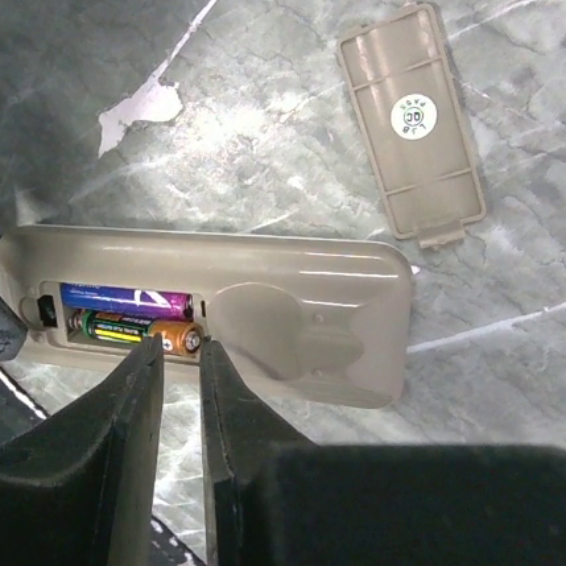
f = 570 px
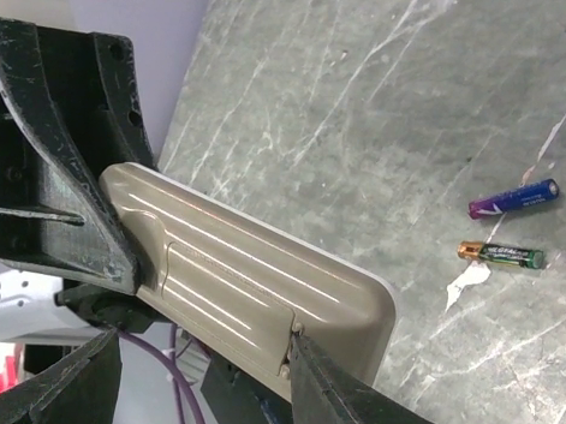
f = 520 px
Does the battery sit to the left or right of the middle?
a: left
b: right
b
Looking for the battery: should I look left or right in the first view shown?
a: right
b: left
b
